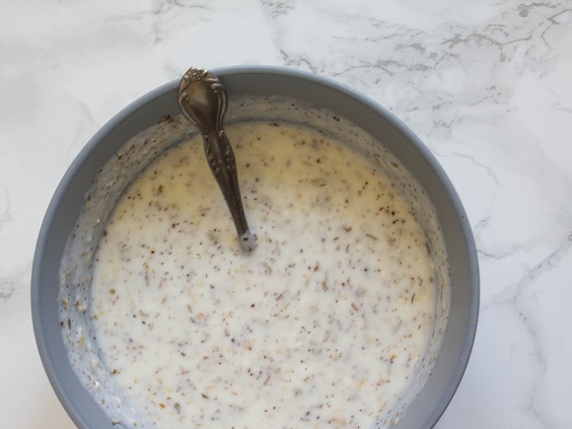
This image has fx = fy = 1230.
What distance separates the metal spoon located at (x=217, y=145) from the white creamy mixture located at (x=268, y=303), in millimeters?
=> 69 millimeters.
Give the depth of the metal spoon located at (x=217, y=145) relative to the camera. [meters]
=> 0.476 meters.
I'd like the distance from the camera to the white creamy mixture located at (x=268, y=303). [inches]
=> 19.7 inches.
